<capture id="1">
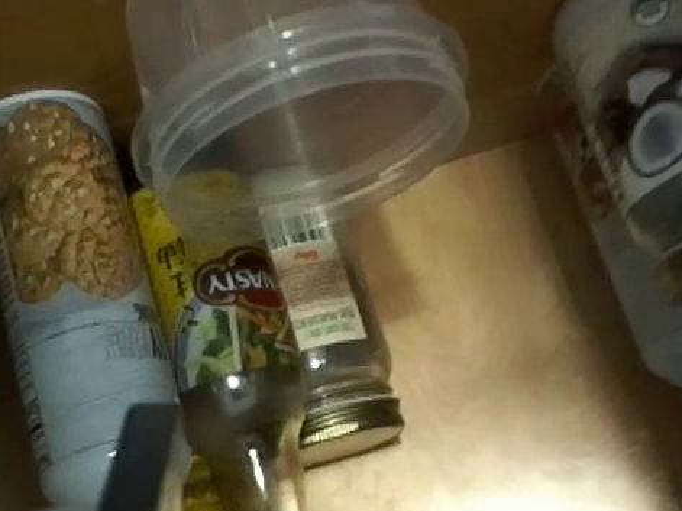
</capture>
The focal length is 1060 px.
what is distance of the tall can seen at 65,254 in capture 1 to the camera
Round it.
The camera is 39 centimetres from the tall can seen at 65,254 in capture 1.
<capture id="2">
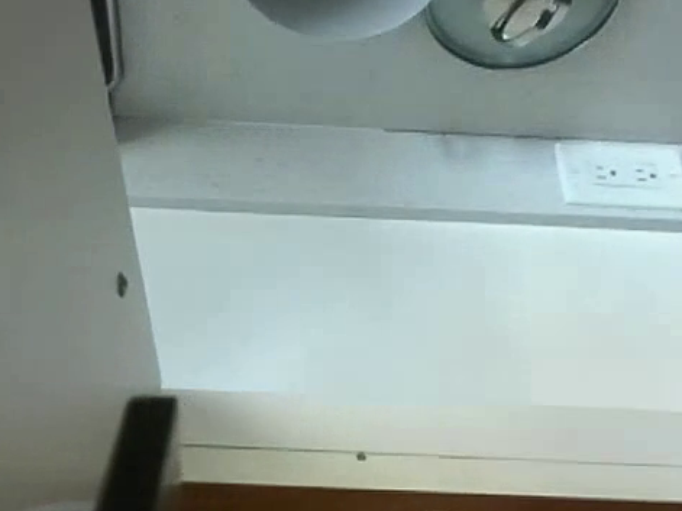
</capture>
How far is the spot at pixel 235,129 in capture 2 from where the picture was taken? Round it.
Looks like 105 centimetres.
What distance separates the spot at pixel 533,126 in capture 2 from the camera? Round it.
Its depth is about 107 centimetres.
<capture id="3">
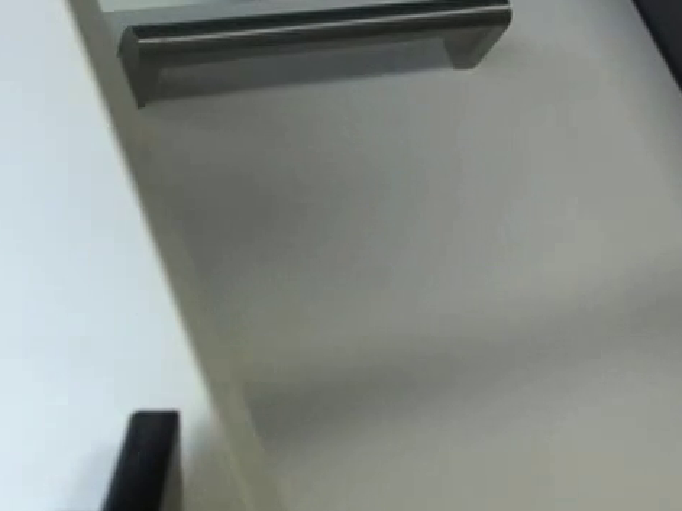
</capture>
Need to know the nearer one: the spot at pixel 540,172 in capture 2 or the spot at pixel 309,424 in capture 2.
That would be the spot at pixel 309,424 in capture 2.
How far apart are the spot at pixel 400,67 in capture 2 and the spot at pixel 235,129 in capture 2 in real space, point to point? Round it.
17 centimetres or so.
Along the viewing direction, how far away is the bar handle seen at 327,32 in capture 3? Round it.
The camera is 42 centimetres from the bar handle seen at 327,32 in capture 3.
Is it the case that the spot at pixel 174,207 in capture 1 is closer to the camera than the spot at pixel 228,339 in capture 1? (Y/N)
Y
